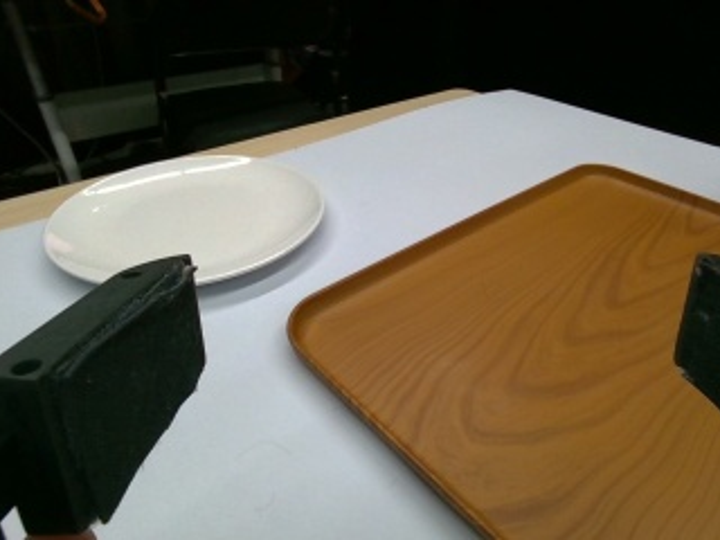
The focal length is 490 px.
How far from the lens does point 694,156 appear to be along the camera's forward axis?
0.522 meters

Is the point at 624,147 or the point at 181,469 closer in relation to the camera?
the point at 181,469

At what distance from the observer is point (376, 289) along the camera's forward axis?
326 mm

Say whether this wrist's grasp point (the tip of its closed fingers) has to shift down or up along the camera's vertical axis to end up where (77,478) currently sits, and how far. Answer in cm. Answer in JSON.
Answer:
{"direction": "down", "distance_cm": 2.3}

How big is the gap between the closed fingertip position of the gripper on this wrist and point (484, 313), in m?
0.203

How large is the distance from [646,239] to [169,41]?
3.518 ft

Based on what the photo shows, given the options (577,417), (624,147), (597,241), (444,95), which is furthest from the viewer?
(444,95)

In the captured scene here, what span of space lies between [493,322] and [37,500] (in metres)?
0.264

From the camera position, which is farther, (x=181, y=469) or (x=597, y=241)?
(x=597, y=241)

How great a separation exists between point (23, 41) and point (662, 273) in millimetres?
1563

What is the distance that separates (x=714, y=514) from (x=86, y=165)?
76.10 inches

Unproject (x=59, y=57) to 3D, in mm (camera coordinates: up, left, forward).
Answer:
(600, 841, 1452)

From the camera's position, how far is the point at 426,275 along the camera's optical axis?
1.100ft

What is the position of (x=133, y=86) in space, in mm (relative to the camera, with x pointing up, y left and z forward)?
(568, 695, 1576)

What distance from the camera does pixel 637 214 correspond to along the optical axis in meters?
0.407

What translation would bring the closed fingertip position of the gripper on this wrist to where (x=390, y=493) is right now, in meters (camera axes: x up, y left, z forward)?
(-0.096, 0.007, 0.103)

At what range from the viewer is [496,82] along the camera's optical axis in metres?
1.411

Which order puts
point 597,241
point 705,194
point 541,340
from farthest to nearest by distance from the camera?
point 705,194 > point 597,241 > point 541,340

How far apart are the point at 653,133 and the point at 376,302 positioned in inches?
19.11

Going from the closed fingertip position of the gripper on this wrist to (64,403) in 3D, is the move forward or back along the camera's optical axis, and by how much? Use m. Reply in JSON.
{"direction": "back", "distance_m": 0.051}

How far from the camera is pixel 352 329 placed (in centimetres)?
29.4

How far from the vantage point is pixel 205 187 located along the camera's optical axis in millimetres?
438

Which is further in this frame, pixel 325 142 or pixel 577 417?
pixel 325 142

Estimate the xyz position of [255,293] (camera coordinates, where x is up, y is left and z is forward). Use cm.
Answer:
(-1.6, 6.7, 32.8)

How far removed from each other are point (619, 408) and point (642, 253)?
167 mm

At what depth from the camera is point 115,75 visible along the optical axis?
155.5 centimetres

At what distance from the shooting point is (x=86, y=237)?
1.215ft
